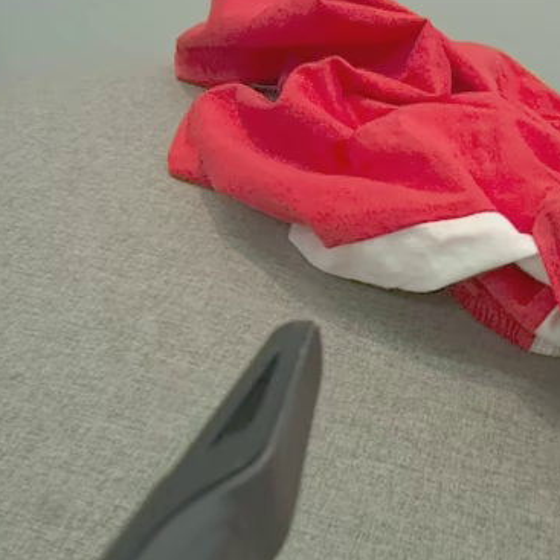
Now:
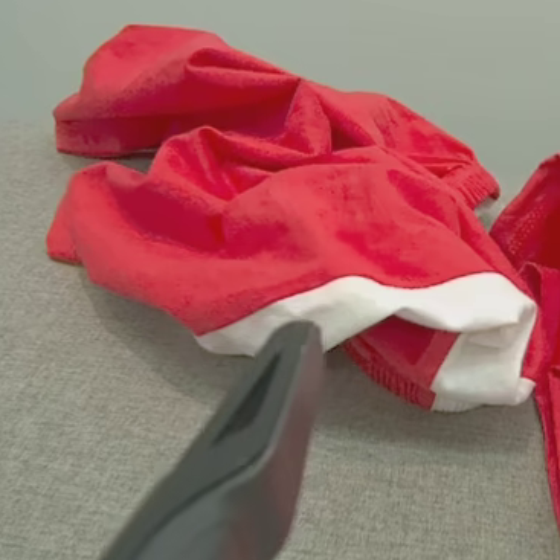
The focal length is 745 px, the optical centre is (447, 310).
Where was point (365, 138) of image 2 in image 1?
[482, 84]
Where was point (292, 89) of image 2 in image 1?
[417, 29]
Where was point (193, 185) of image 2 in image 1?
[321, 110]
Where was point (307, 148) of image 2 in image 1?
[429, 88]
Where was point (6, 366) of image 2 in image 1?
[128, 268]
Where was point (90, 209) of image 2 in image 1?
[219, 126]
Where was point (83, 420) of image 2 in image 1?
[198, 324]
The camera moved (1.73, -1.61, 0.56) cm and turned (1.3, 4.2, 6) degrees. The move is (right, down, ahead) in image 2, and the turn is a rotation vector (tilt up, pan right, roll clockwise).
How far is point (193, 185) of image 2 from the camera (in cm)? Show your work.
Match in image 1: (321, 110)
Lens distortion: small
With the camera's turn undone = (321, 110) rotated by (-1.3, -4.2, -6) degrees = (245, 142)
Shift in x = 245 - 193 = 52 px
Pixels from centre = 245 - 447 = -202 px
Depth = (focal length * move right - pixels from centre * move ahead) / shift = (745 * 1.73 - (-202) * 0.56) / 52 = (1288.85 - (-113.12)) / 52 = 1401.97 / 52 = 27.0 cm
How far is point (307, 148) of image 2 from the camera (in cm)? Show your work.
Match in image 1: (429, 88)
Lens distortion: small
With the camera's turn undone = (429, 88) rotated by (-1.3, -4.2, -6) degrees = (352, 111)
Shift in x = 352 - 307 = 45 px
Pixels from centre = 352 - 447 = -95 px
Depth = (focal length * move right - pixels from centre * move ahead) / shift = (745 * 1.73 - (-95) * 0.56) / 45 = (1288.85 - (-53.2)) / 45 = 1342.05 / 45 = 29.8 cm
